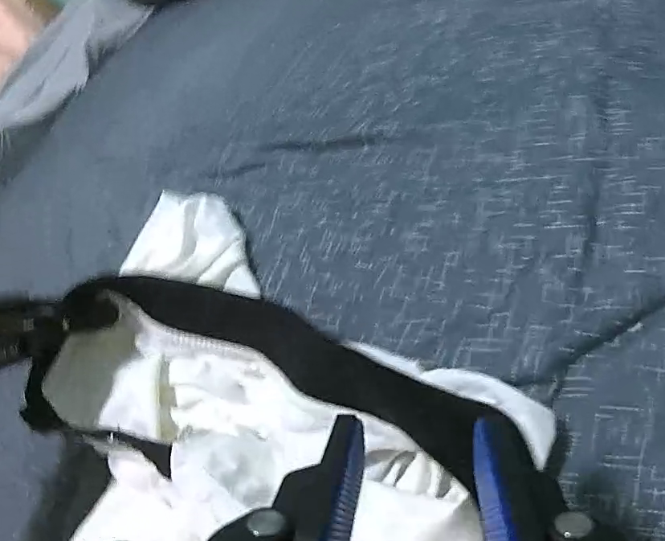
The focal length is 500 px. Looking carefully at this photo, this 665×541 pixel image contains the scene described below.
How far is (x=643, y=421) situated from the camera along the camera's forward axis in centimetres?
15.5

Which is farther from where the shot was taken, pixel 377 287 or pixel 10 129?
pixel 10 129

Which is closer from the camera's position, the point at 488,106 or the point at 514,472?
the point at 514,472

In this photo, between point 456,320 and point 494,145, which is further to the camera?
point 494,145

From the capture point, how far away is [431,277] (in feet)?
0.790

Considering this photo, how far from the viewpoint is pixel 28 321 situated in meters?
0.241

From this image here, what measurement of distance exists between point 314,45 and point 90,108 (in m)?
0.620

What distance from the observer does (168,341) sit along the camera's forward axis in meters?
0.271

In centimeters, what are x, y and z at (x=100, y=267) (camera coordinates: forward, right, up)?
(43.5, -22.2, 0.6)

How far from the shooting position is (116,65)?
98.1 cm

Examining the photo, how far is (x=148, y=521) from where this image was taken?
8.50 inches

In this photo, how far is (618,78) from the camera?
25.3 cm

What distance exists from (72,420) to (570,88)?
1.186 ft

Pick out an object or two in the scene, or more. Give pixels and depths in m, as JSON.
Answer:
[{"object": "waistband", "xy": [341, 363], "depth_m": 0.201}]

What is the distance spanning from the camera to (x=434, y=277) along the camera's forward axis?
0.786ft

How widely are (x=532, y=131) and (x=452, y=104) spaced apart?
2.62 inches

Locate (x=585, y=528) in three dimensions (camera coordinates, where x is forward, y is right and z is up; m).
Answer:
(0.067, 0.041, -0.043)

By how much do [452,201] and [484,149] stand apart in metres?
0.041
